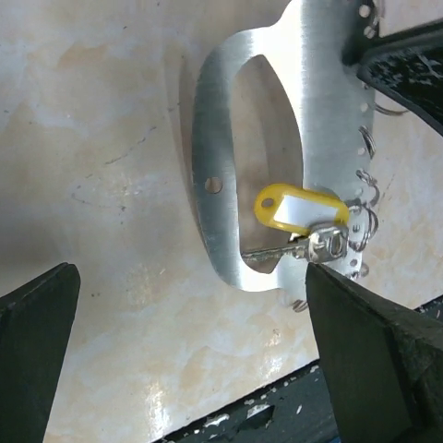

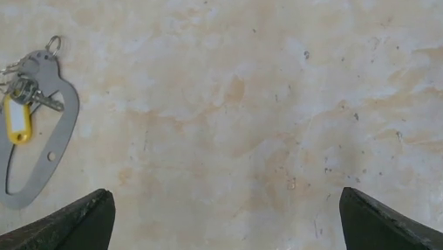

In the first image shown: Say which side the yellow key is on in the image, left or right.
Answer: Right.
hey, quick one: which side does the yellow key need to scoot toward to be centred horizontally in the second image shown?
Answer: Right.
